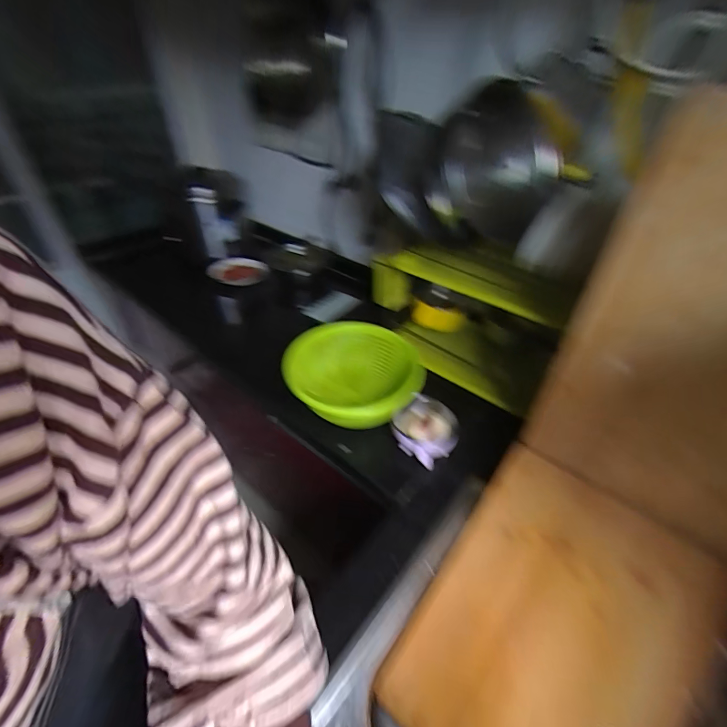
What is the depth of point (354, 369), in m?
0.73
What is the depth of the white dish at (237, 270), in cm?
117.2
